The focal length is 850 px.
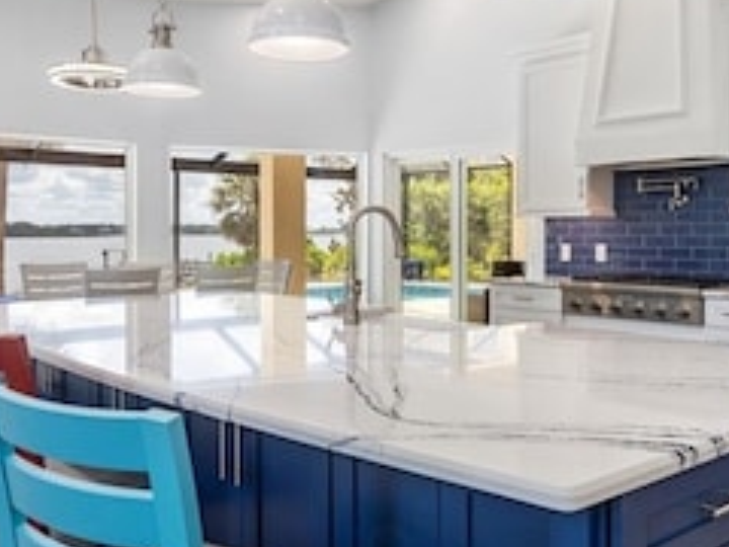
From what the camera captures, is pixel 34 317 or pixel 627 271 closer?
pixel 34 317

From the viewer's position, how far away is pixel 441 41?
674 centimetres

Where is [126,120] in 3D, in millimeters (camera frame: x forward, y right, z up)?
(6432, -1853, 1199)

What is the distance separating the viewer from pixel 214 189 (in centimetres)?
737

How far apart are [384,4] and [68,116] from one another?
9.50ft

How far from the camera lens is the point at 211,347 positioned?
6.67 ft

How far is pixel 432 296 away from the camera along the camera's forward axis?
723 cm

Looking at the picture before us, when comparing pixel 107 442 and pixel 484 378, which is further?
pixel 484 378

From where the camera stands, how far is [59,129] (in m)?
6.17

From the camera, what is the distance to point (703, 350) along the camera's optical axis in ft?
7.01

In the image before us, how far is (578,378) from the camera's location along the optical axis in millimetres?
1736

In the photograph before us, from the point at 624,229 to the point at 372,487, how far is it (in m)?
4.32

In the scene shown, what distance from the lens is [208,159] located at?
7.23 m

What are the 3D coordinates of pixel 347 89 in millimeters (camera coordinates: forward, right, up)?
(7435, -166, 1645)

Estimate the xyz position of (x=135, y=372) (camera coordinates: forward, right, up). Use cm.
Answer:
(168, -46, -19)

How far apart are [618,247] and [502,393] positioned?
4.15 meters

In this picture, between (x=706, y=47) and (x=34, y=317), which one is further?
(x=706, y=47)

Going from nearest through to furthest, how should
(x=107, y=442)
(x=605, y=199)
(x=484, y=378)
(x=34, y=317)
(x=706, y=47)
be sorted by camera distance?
(x=107, y=442) < (x=484, y=378) < (x=34, y=317) < (x=706, y=47) < (x=605, y=199)

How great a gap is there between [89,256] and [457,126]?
122 inches

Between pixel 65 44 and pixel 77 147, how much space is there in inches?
31.0

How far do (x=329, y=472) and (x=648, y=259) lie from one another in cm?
416

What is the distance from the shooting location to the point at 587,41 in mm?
5162

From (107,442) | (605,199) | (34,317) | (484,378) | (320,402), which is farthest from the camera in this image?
(605,199)
